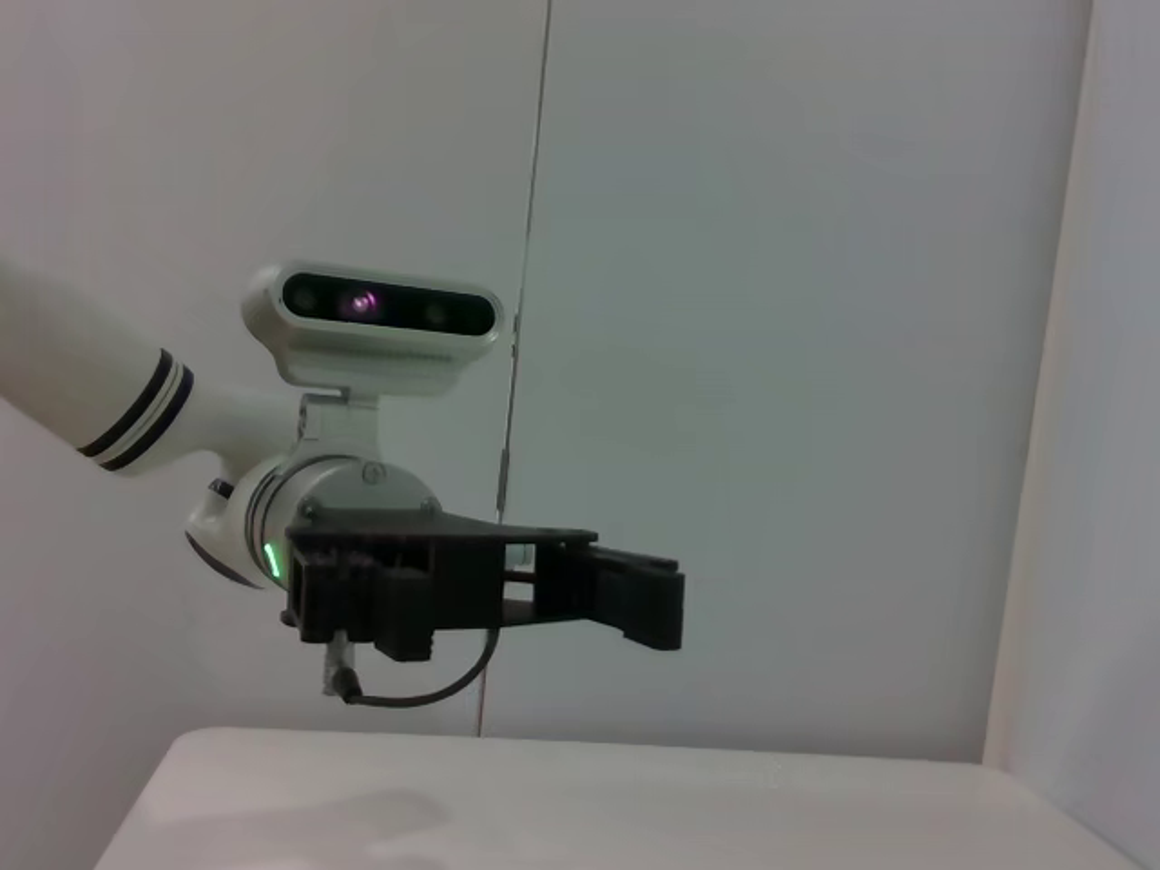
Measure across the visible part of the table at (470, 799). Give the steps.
Actual size ≈ 56.4 cm
Edges: (138, 799), (1039, 799)
Apparent size = 1039 - 138 = 901 px
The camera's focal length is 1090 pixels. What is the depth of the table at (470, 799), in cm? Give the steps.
Distance from the camera = focal length · actual size / apparent size = 1090 · 56.4 / 901 = 68.2 cm
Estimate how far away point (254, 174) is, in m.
0.676
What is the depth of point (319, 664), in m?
0.725
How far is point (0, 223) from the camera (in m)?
0.663
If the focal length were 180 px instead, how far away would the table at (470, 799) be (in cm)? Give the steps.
Distance from the camera = focal length · actual size / apparent size = 180 · 56.4 / 901 = 11.3 cm
